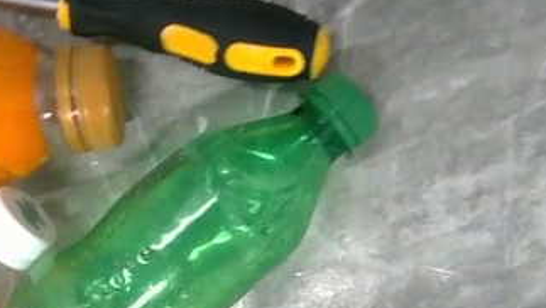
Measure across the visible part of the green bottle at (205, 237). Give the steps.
Real size ≈ 5.8 cm
Endpoints: (153, 171), (247, 290)
Apparent size = sqrt((247 - 153)^2 + (290 - 171)^2) = 152 px
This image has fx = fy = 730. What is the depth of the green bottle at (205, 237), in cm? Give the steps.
Depth = focal length * real size / apparent size = 730 * 5.8 / 152 = 27.9 cm
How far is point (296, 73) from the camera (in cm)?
27.4
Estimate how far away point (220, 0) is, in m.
0.27
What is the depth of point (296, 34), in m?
0.27
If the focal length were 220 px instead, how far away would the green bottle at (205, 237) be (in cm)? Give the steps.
Depth = focal length * real size / apparent size = 220 * 5.8 / 152 = 8.4 cm
